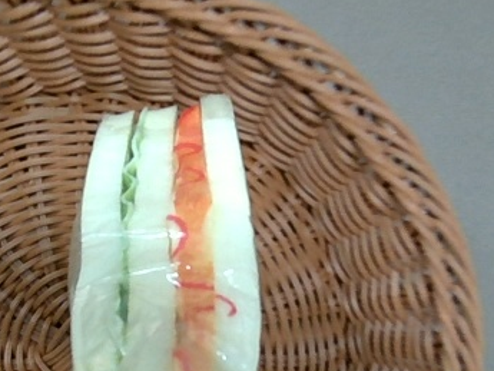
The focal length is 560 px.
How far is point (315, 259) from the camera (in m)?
0.237
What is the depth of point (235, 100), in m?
0.210
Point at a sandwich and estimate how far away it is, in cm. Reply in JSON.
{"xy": [166, 335], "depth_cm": 13.3}
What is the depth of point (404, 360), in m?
0.215
